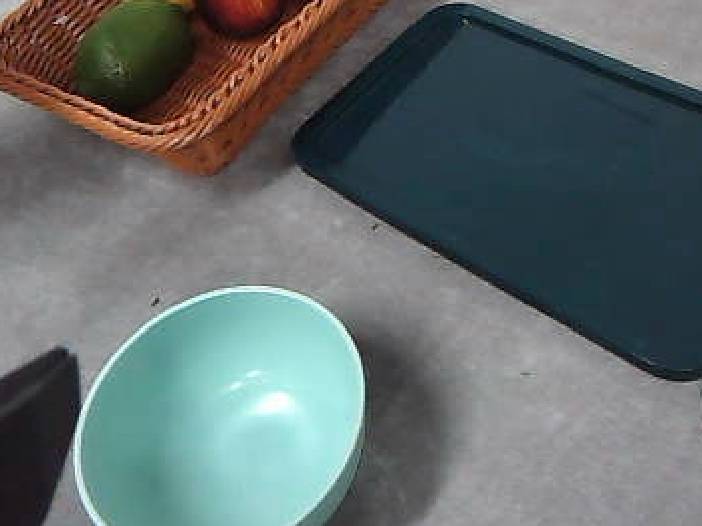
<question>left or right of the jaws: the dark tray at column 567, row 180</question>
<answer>right</answer>
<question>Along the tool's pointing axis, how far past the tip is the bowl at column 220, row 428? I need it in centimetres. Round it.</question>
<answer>23 cm</answer>
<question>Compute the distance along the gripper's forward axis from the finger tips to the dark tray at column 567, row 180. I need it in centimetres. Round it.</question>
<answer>34 cm</answer>
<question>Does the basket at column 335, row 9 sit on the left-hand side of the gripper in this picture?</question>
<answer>yes</answer>
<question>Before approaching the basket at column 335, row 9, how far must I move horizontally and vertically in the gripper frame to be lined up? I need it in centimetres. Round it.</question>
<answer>left by 3 cm, then down by 4 cm</answer>
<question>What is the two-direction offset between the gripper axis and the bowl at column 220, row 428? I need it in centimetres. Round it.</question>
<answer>left by 8 cm, then down by 19 cm</answer>
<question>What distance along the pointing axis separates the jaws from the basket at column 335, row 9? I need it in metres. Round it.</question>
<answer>0.43 m</answer>
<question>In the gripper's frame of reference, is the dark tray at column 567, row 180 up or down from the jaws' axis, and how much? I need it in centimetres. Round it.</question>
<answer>down by 11 cm</answer>
